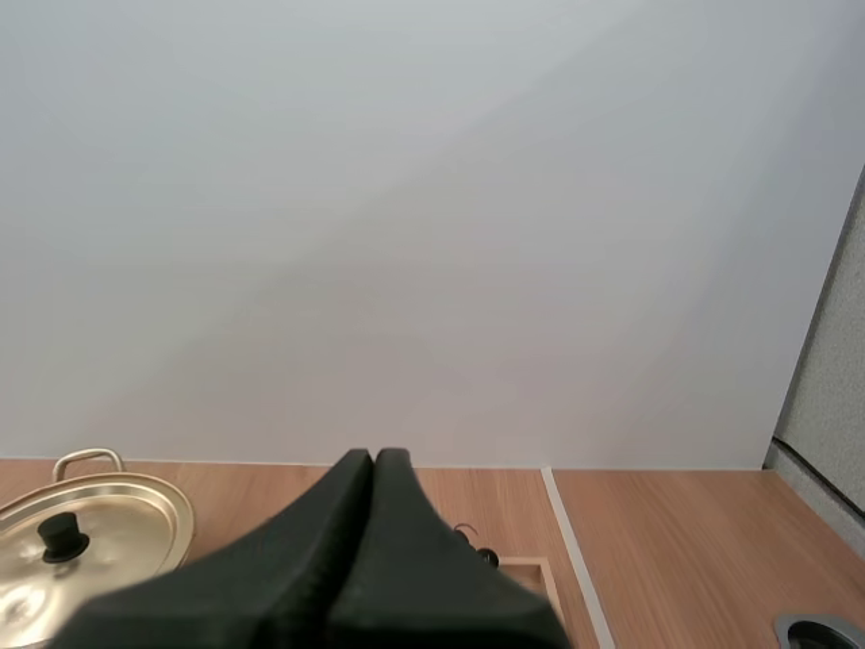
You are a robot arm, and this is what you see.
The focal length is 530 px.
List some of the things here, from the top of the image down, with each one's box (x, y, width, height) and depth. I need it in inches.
1. gold metal pot: [0, 449, 195, 200]; 14.3 in
2. small black round object: [36, 512, 53, 52]; 14.2 in
3. wooden tray: [499, 557, 65, 65]; 17.5 in

